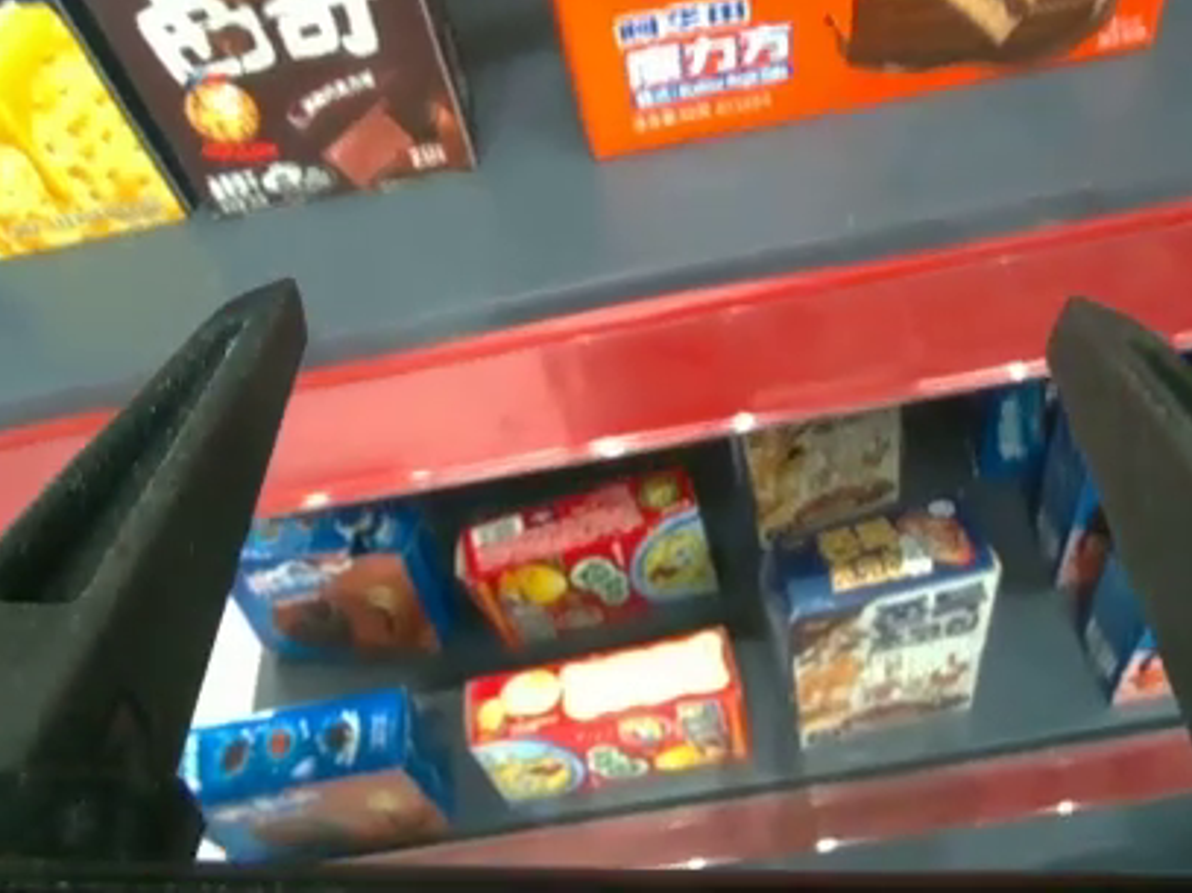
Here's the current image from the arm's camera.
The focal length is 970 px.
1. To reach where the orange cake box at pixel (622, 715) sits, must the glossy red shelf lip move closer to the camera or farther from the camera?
farther
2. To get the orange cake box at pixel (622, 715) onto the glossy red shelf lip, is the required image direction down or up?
up
